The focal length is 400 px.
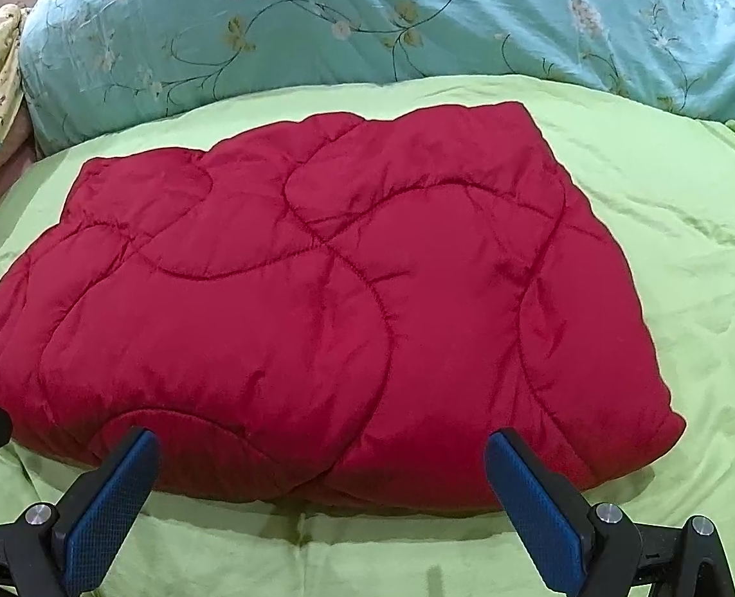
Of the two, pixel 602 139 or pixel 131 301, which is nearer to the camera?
pixel 131 301

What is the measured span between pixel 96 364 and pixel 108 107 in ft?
2.143

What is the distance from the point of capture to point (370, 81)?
1.835ft

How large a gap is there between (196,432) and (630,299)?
0.220 m

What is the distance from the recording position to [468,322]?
17.0cm

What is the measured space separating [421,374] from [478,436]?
34mm

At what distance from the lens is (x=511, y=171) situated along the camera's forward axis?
23.9 cm

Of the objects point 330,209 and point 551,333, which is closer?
point 551,333

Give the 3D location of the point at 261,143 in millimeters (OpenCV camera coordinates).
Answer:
(-83, -126, 295)

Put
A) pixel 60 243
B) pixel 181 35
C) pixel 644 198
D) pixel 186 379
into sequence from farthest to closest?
pixel 181 35 → pixel 644 198 → pixel 60 243 → pixel 186 379

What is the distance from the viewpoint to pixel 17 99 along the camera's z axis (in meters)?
0.486

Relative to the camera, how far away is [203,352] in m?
0.163

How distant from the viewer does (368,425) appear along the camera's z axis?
150 millimetres

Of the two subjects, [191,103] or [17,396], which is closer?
[17,396]

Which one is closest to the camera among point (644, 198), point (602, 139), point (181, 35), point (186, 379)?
point (186, 379)

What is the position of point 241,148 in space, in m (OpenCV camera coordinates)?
(-0.101, -0.125, 0.298)

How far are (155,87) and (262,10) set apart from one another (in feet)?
0.765

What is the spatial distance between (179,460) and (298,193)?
0.169m

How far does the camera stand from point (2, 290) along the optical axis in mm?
226

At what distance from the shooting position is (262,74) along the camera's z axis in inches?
21.35

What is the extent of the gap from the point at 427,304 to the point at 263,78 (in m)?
0.548

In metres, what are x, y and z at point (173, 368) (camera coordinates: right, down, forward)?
(-0.086, 0.031, 0.159)

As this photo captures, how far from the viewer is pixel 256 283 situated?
188mm
